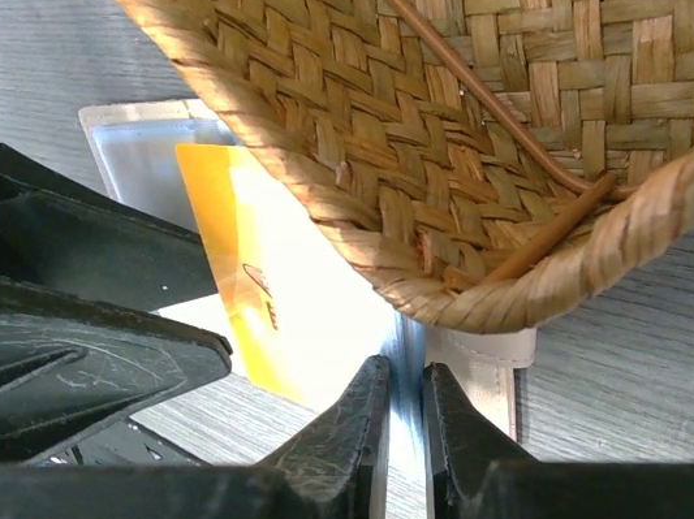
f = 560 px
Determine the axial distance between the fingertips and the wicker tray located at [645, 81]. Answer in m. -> 0.013 meters
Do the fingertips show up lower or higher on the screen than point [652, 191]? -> lower
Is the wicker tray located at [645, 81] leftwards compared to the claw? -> nope
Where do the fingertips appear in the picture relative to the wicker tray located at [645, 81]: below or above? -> below
